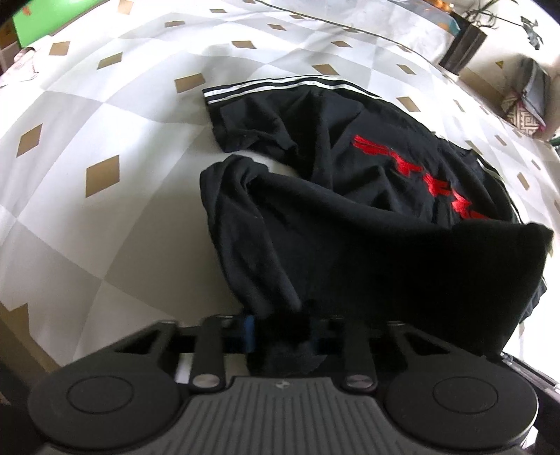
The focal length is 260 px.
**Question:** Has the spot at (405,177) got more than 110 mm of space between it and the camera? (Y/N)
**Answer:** Y

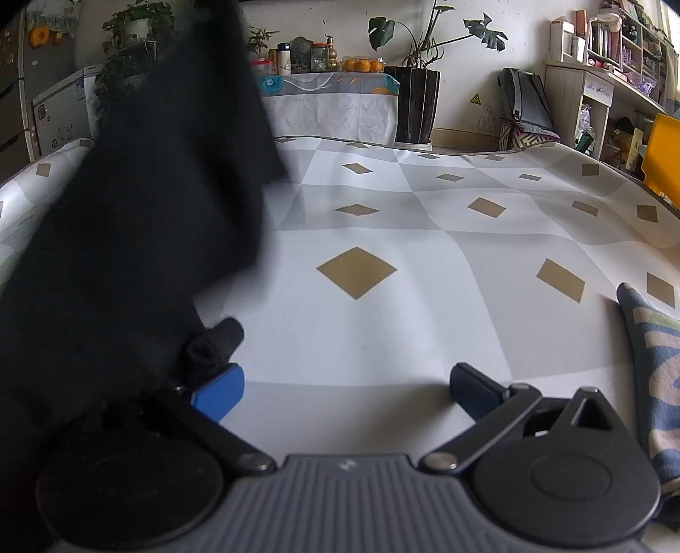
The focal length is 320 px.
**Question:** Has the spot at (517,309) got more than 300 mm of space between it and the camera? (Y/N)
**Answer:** N

